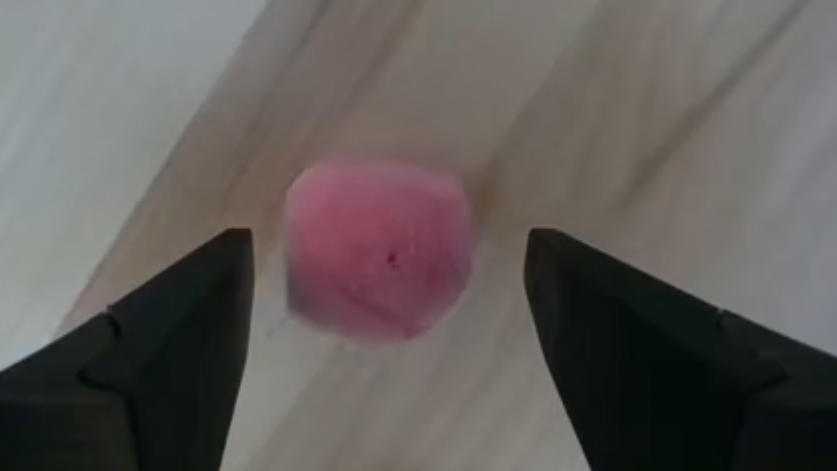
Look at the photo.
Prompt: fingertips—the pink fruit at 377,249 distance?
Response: 0.3in away.

